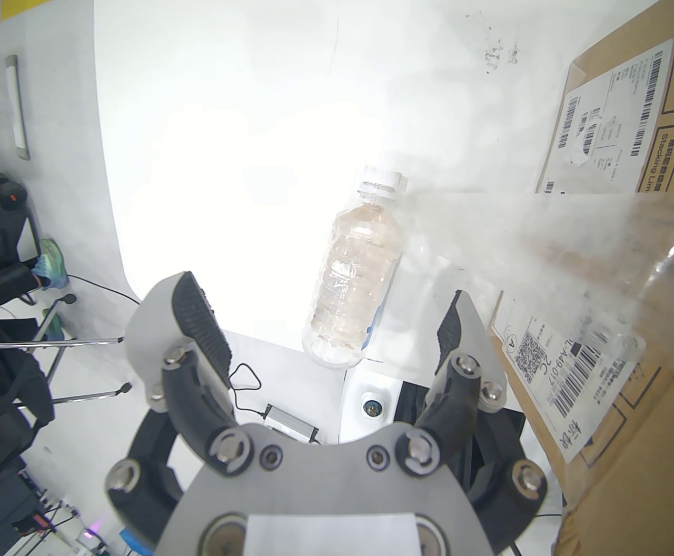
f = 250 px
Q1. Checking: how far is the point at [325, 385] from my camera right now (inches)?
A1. roughly 45.8in

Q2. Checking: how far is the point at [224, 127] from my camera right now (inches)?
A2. roughly 9.6in

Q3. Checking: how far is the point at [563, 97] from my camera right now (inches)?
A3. roughly 6.6in

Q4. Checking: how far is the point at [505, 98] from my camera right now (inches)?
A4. roughly 7.1in

